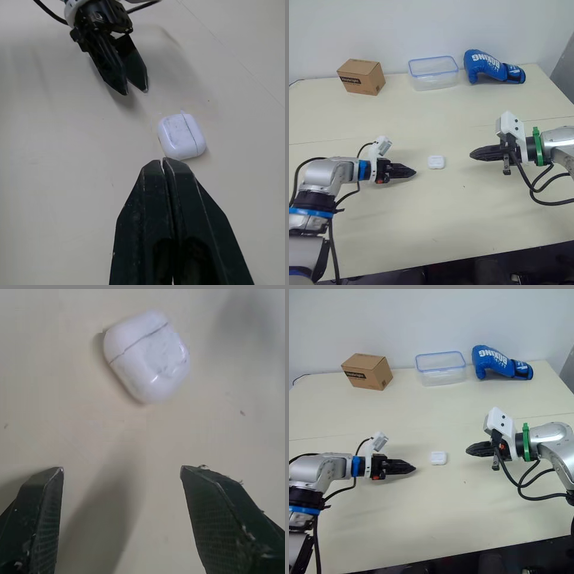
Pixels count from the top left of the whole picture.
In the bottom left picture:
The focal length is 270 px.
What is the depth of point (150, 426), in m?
0.142
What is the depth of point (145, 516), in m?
0.120
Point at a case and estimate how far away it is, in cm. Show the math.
Position in the image: (147, 353)
Endpoints: (123, 321), (173, 392)
Size in pixels = √((173 − 123)² + (392 − 321)²) = 87 px
Actual size ≈ 4.3 cm
Depth = focal length × actual size / size in pixels = 270 × 4.3 / 87 = 13.3 cm
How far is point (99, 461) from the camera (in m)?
0.118
